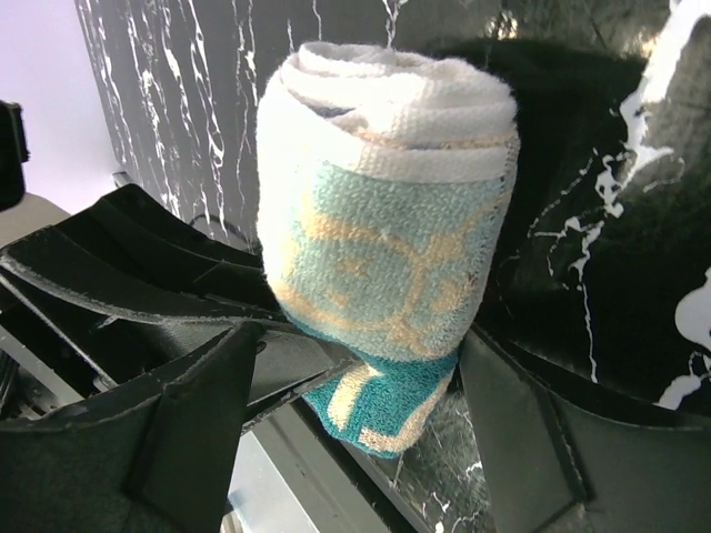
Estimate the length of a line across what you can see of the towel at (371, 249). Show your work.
True span: about 6.5 cm
Edge pixels: (258, 231), (488, 269)
Span in pixels = sqrt((488 - 258)^2 + (269 - 231)^2) = 233 px
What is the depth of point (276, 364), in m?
0.155
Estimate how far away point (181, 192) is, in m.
0.396
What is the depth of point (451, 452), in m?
0.190
